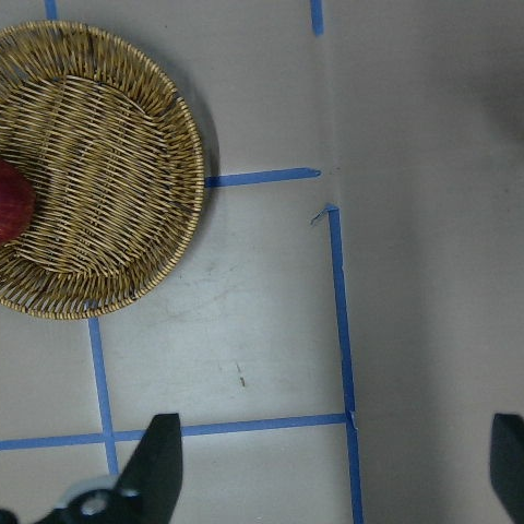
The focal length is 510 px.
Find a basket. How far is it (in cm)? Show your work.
Position in the image: (60, 98)
Opposite edges: (68, 22), (68, 319)
Size in pixels = 319 − 22 = 297 px
Physical size ≈ 25.0 cm
Depth = focal length × physical size / size in pixels = 510 × 25.0 / 297 = 42.9 cm
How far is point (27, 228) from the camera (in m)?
0.471
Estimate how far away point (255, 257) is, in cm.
48.0
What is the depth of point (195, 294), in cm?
48.5
